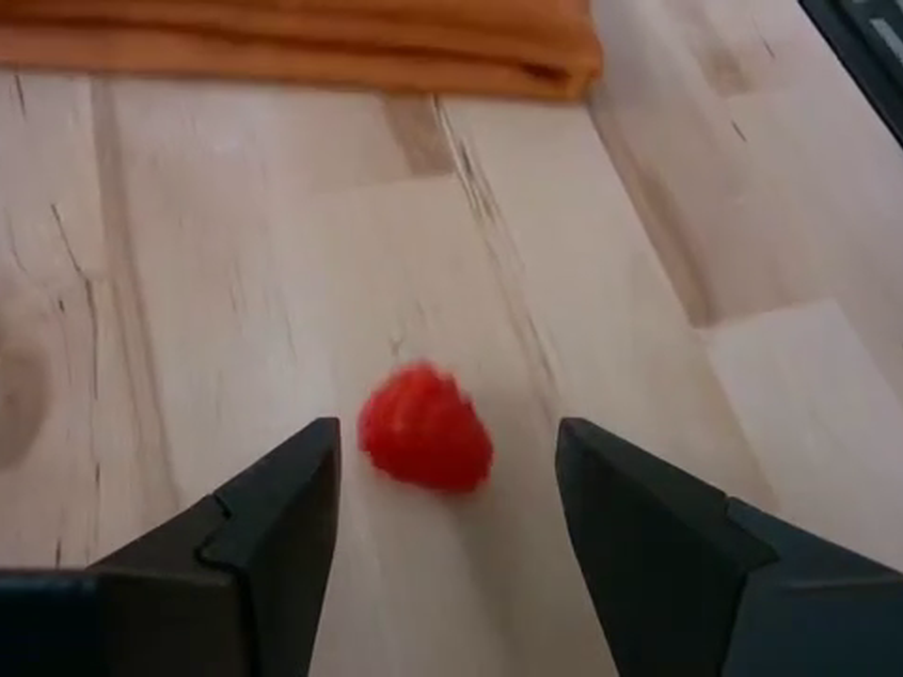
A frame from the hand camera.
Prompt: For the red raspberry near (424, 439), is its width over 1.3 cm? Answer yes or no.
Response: yes

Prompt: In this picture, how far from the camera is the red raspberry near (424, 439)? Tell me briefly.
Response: Around 11.9 cm.

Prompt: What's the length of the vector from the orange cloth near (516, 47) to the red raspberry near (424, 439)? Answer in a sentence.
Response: The distance is about 11.5 cm.

